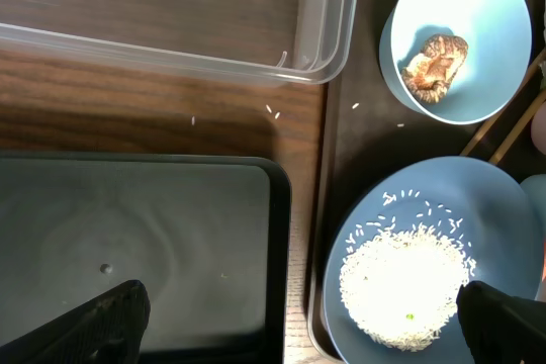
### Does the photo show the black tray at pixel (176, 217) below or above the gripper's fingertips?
In the photo, the black tray at pixel (176, 217) is above the gripper's fingertips.

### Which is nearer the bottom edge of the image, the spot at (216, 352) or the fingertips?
The spot at (216, 352) is nearer the bottom of the image than the fingertips.

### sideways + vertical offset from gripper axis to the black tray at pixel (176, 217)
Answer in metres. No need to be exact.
Go 0.10 m to the left and 0.07 m down.

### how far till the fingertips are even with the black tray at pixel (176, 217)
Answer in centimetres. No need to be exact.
Something like 15 cm.

